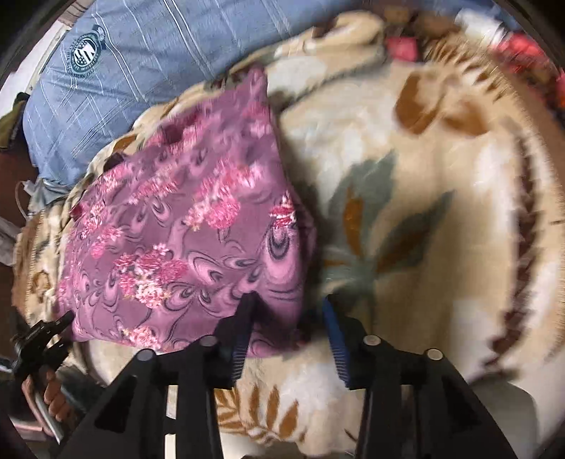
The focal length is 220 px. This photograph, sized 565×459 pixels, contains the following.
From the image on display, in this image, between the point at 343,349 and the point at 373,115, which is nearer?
the point at 343,349

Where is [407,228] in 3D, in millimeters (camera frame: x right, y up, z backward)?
(73, 1, -114)

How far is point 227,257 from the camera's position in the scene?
0.406 ft

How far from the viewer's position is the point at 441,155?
10.9cm

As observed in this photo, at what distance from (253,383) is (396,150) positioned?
7.33 inches

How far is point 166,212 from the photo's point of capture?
0.148m

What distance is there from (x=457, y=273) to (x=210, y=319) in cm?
14.3

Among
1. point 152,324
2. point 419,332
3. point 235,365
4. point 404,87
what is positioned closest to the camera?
point 235,365

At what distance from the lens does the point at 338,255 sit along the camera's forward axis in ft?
0.422

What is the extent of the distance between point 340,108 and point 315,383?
0.650ft

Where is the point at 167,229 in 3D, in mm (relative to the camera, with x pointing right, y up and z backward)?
(-84, 1, -144)

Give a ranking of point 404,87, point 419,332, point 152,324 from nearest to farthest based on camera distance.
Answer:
1. point 419,332
2. point 152,324
3. point 404,87

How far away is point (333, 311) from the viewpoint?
9.4cm

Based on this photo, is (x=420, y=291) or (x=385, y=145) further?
(x=385, y=145)

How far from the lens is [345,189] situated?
13.7 centimetres

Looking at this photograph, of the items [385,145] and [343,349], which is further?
[385,145]

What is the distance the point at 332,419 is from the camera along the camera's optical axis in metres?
0.095

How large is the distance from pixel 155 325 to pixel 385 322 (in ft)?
0.477

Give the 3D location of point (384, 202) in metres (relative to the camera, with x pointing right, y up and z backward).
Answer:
(0.063, 0.017, -0.125)

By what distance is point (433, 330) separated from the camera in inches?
3.47

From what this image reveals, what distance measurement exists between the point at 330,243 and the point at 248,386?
11.2 centimetres

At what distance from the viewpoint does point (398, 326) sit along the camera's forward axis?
3.95 inches

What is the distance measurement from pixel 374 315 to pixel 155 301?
0.140 m
